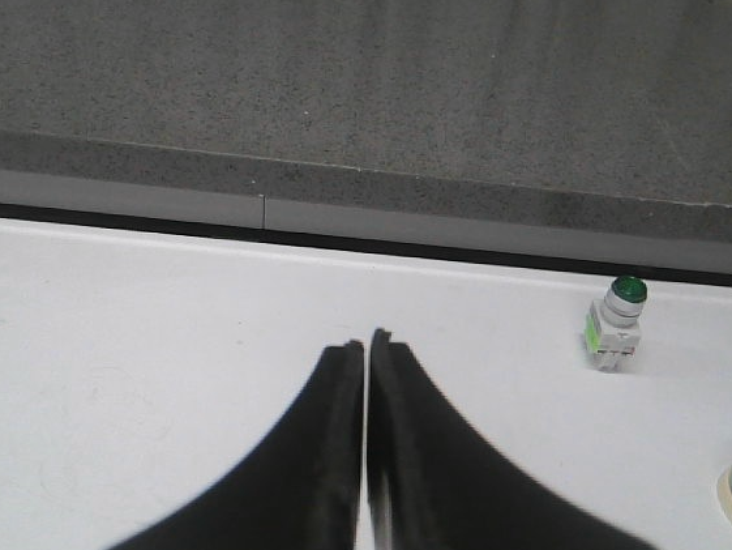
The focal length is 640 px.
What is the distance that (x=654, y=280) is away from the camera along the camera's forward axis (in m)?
0.610

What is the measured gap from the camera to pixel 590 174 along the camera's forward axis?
0.552 metres

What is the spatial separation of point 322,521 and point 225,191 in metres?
0.499

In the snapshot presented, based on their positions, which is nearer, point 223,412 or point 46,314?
point 223,412

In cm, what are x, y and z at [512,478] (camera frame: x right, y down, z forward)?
(1.7, 2.3, 7.5)

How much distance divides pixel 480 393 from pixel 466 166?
0.188 metres

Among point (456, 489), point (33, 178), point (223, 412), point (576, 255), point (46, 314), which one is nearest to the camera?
point (456, 489)

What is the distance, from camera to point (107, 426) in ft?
1.440

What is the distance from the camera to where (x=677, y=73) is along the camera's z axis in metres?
0.724

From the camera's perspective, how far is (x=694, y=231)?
555 millimetres

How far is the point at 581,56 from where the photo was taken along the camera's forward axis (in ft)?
2.411

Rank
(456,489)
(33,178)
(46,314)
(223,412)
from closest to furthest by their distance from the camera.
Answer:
(456,489) → (223,412) → (46,314) → (33,178)

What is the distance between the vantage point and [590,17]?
832 millimetres

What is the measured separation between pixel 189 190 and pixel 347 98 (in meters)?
0.175

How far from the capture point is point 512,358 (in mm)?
521

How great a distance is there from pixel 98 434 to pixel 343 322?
19.7 cm

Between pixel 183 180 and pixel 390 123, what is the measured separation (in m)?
0.191

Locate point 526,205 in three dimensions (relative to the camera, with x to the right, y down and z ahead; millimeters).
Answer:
(136, -59, 541)

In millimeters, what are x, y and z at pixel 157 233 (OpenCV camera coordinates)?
(-189, -38, 580)

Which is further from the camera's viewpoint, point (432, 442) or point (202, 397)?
point (202, 397)

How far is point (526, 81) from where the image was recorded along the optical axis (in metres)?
0.672

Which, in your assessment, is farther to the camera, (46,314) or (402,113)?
(402,113)

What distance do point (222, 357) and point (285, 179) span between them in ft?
0.502
